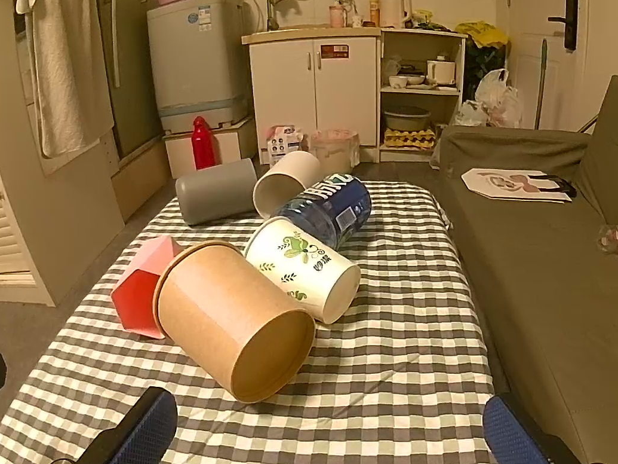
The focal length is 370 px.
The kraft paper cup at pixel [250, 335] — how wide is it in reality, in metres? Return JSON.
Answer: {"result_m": 0.069}
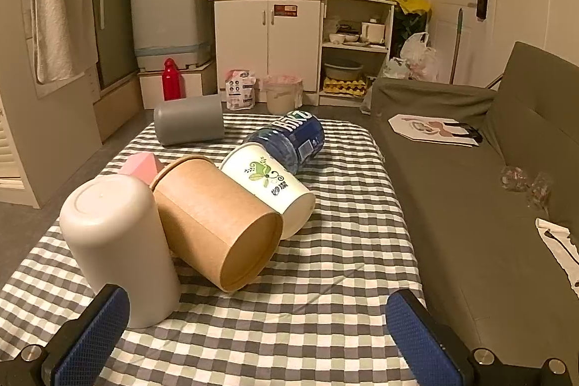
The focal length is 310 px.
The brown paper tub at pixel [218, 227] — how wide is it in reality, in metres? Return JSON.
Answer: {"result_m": 0.069}
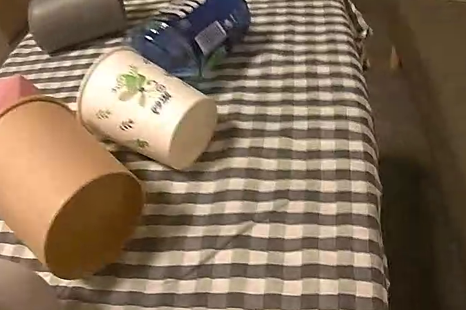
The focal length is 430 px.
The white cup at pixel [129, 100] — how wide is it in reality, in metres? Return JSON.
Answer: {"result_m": 0.054}
